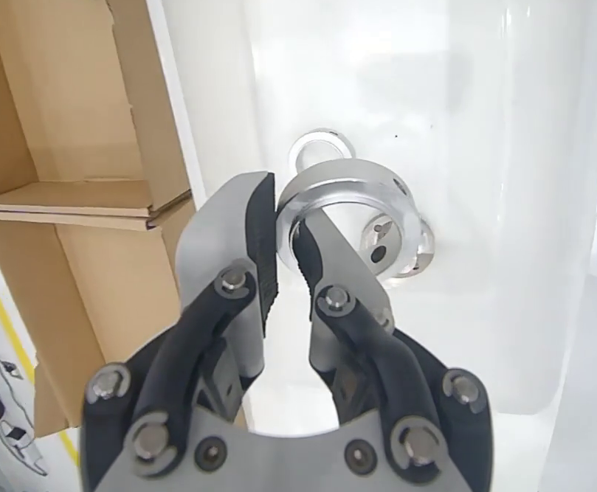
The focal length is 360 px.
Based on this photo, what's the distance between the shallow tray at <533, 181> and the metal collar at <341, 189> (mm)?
188
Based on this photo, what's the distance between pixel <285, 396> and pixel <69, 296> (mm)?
284
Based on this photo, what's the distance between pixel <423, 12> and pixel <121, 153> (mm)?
279
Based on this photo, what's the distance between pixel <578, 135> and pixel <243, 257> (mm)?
235
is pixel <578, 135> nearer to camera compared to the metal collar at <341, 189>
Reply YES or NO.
NO
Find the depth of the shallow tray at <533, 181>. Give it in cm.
23.6
